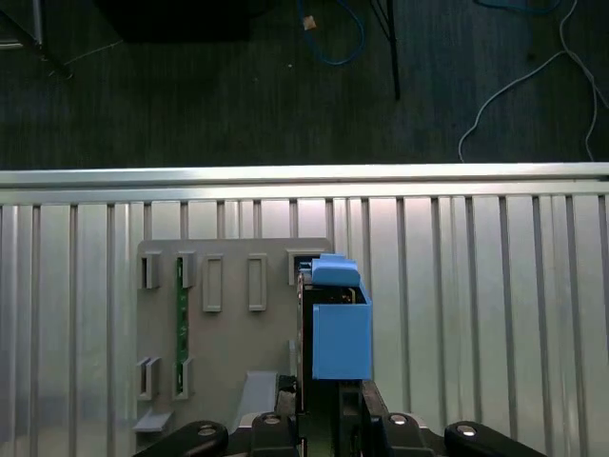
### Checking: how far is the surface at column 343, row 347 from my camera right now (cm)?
It's 12.6 cm away.

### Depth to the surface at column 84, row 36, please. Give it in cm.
It's 125.8 cm away.

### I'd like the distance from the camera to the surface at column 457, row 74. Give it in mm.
Around 1323 mm.

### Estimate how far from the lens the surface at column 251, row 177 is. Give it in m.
Approximately 0.416 m.

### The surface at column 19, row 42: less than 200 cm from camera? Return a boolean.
true

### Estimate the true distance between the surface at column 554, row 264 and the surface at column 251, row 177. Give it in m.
0.359 m or so.

